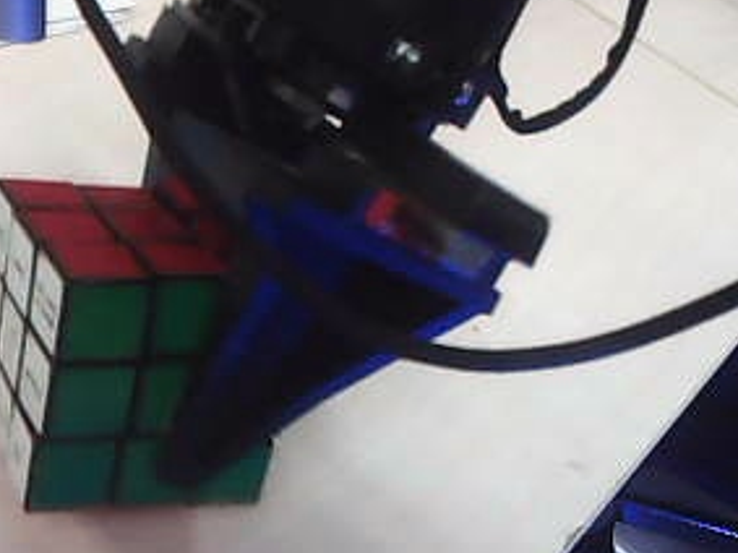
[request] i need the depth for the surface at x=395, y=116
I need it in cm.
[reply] Around 24.0 centimetres.
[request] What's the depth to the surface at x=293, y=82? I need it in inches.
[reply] Around 9.6 inches.
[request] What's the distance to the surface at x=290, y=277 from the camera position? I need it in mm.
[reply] Around 239 millimetres.
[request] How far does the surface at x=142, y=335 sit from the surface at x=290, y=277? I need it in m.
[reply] Around 0.040 metres.
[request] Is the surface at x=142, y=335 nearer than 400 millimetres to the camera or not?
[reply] Yes.
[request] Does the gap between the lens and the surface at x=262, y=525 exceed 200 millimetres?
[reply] Yes.
